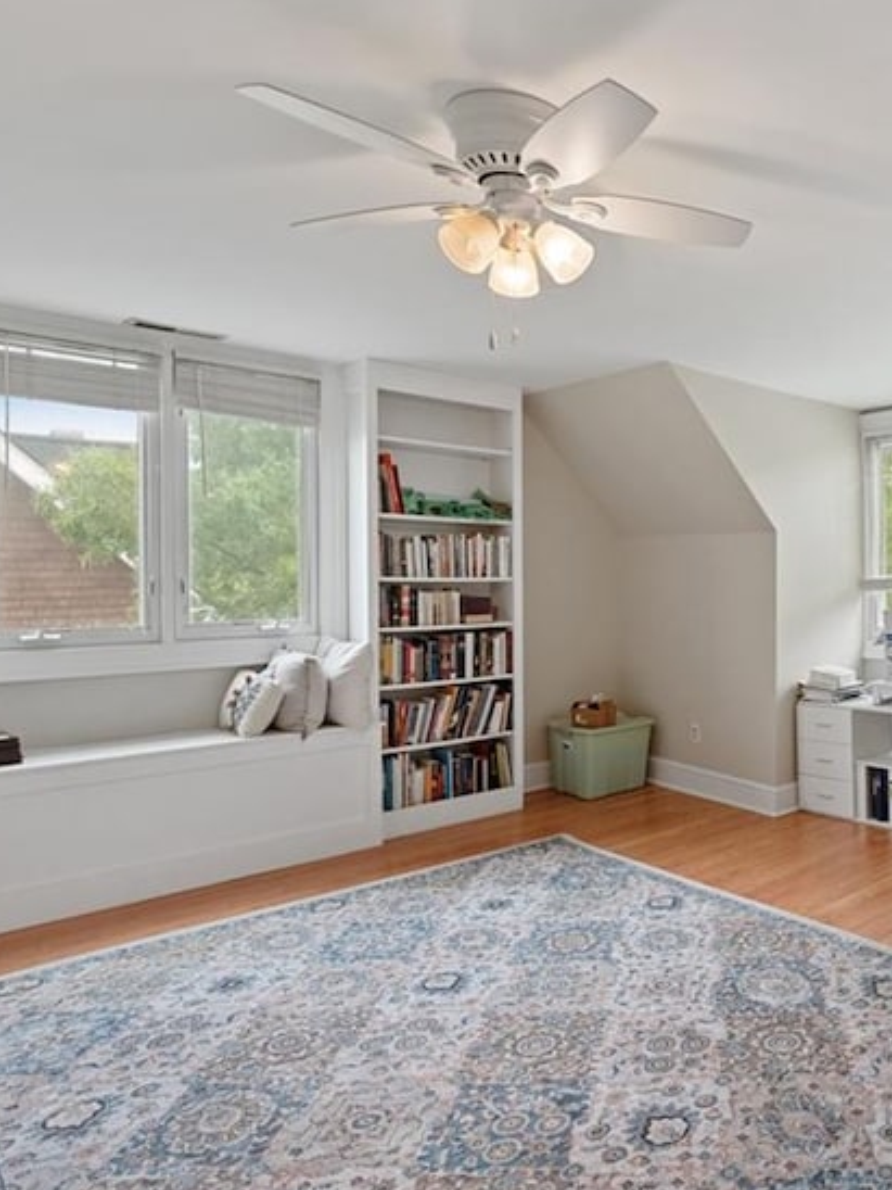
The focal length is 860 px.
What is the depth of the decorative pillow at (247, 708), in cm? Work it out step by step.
Endpoints: (251, 669), (251, 738)
Real size ≈ 31.0 cm
Size in the image = 738 − 669 = 69 px
Depth = focal length × real size ÷ size in the image = 860 × 31.0 ÷ 69 = 386.4 cm
